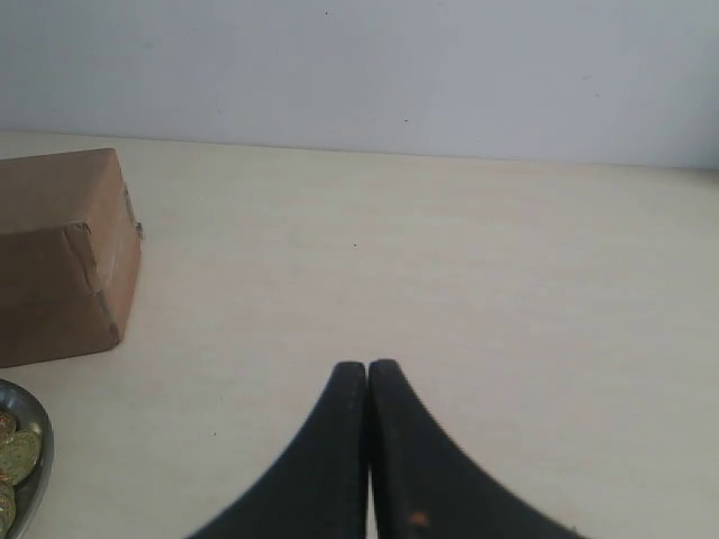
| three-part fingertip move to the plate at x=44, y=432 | left 0.18 meters, down 0.14 meters, forward 0.17 meters |
